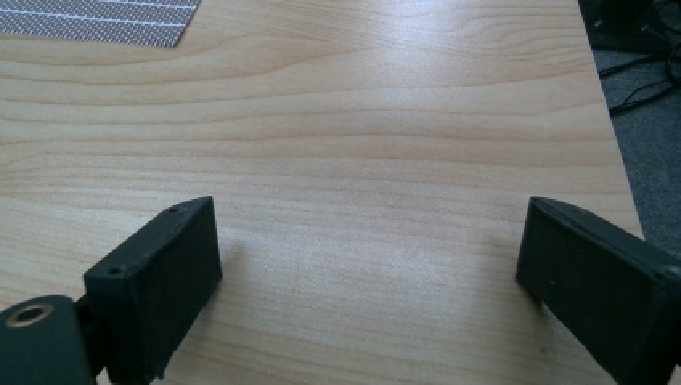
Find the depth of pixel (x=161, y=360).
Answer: Roughly 64mm.
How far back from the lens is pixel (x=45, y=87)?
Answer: Roughly 136mm.
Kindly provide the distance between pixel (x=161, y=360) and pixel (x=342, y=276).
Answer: Roughly 50mm.
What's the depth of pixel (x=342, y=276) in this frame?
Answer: Roughly 101mm.
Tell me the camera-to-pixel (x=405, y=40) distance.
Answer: Roughly 147mm.
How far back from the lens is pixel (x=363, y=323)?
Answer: Roughly 95mm.
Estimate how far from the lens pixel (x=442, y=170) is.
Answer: Roughly 117mm.
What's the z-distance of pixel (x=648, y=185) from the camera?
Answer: Roughly 893mm.
